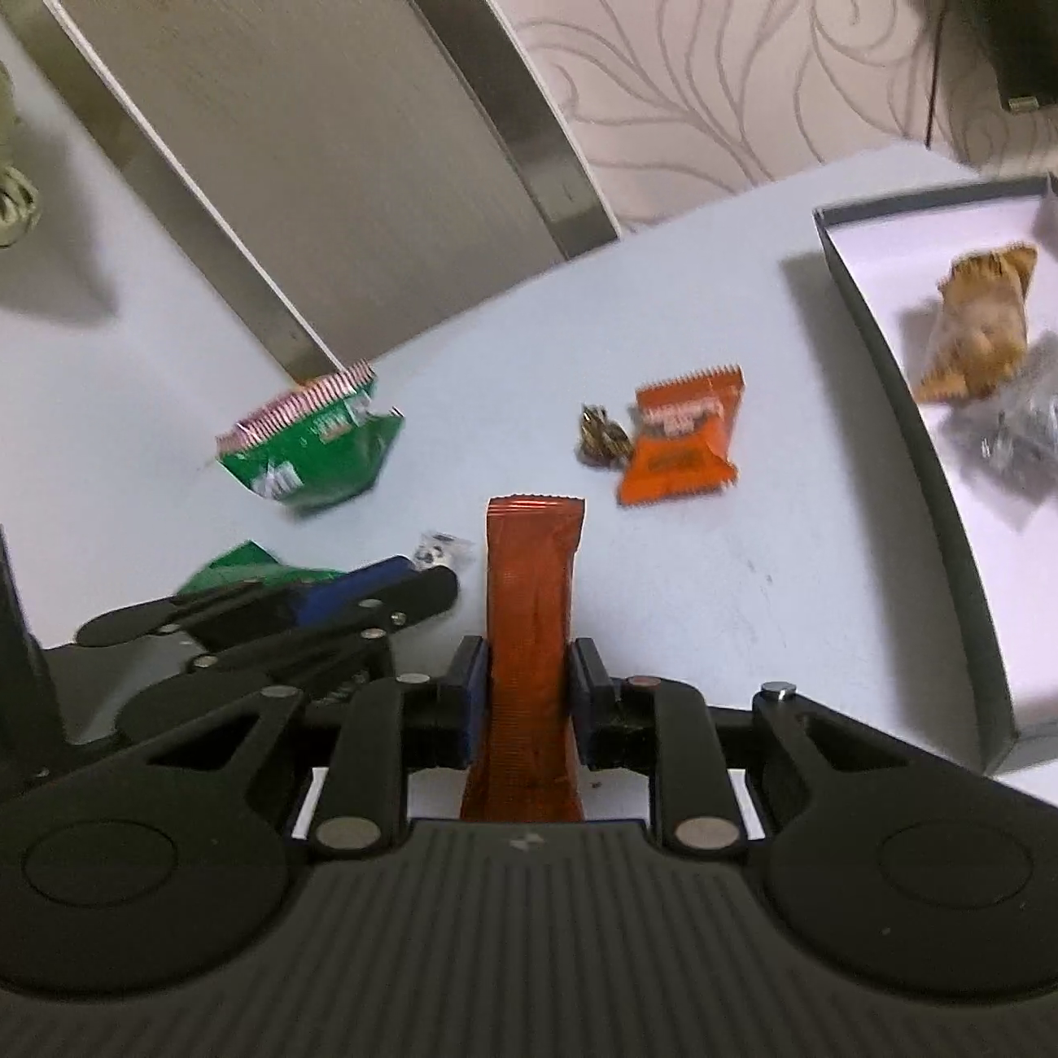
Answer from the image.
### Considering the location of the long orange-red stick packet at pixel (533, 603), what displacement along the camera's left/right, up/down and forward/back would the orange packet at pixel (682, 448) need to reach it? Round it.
3 inches to the left / 2 inches down / 4 inches back

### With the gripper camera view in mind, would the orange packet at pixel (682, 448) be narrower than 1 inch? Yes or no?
no

